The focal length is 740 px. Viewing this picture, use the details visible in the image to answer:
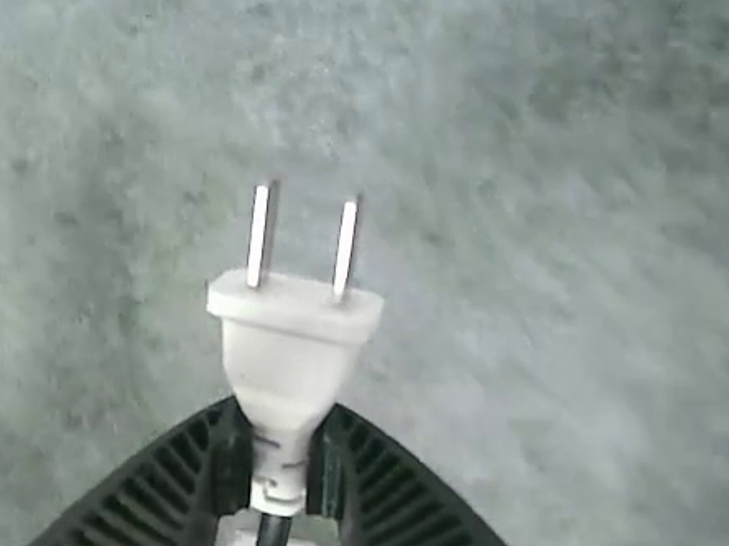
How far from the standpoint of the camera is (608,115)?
0.677ft

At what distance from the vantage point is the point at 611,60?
20.5 centimetres

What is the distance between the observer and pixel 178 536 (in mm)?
92

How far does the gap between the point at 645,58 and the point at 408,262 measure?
0.083 metres

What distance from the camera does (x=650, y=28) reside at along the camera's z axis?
203mm

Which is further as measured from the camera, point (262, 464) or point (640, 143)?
point (640, 143)

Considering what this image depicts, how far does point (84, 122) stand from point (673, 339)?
18.2 centimetres

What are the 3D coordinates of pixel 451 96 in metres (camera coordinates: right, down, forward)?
(0.024, -0.049, 0.210)

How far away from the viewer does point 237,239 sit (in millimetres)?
221

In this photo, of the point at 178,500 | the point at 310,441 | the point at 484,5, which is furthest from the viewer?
the point at 484,5

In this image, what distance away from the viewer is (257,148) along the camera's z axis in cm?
21.7

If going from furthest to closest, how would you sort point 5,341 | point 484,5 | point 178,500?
1. point 5,341
2. point 484,5
3. point 178,500

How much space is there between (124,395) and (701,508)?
17.6 centimetres

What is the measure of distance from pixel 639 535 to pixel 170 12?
0.670 ft

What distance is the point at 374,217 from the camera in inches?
8.48

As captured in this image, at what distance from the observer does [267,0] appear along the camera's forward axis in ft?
0.695

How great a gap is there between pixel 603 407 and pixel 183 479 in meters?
0.146

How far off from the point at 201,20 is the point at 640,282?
0.144m

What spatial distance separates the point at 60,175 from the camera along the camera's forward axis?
0.735 ft

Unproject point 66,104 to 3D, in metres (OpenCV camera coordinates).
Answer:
(-0.089, -0.050, 0.221)

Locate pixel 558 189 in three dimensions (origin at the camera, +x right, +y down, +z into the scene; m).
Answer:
(0.054, -0.023, 0.210)

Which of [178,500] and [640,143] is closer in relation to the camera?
[178,500]

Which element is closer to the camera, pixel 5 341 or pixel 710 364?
pixel 710 364
